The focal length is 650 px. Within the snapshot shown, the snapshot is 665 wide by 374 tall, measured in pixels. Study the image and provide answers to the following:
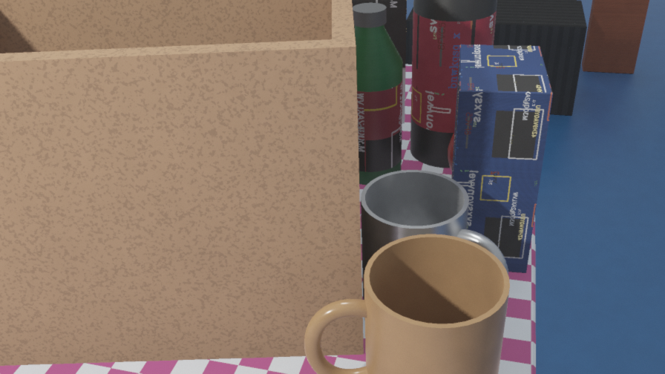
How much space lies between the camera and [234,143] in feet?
1.173

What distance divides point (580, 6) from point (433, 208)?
6.752 feet

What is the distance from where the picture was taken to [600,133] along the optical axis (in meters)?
2.144

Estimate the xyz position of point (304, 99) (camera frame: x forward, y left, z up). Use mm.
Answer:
(344, 15, 46)

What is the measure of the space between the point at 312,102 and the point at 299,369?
192 millimetres

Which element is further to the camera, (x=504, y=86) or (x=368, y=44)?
(x=368, y=44)

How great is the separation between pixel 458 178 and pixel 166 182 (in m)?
0.213

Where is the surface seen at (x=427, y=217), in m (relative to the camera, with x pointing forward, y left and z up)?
(0.490, -0.072, -0.023)

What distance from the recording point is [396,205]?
486mm

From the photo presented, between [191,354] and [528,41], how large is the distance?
77.54 inches

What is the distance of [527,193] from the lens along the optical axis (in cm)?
47.0

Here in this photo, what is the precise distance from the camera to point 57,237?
391 mm

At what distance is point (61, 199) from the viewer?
377 mm

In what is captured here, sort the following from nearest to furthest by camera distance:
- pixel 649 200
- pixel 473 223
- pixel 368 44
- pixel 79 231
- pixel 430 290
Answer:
pixel 79 231, pixel 430 290, pixel 473 223, pixel 368 44, pixel 649 200

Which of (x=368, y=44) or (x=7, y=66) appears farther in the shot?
(x=368, y=44)

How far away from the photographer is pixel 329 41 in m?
0.337

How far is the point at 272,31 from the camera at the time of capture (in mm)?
516
